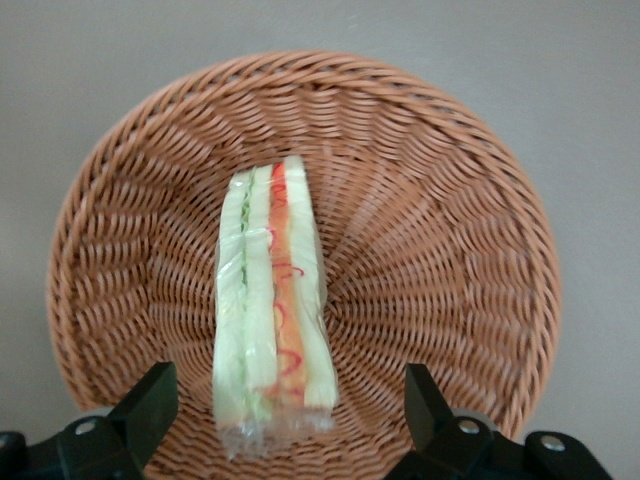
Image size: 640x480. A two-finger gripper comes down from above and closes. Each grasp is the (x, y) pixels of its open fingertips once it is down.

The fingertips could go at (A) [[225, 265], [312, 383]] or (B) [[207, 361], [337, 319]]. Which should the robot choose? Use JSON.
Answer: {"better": "B", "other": "finger_hits_object"}

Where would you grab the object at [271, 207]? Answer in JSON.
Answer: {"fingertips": [[201, 344], [342, 307]]}

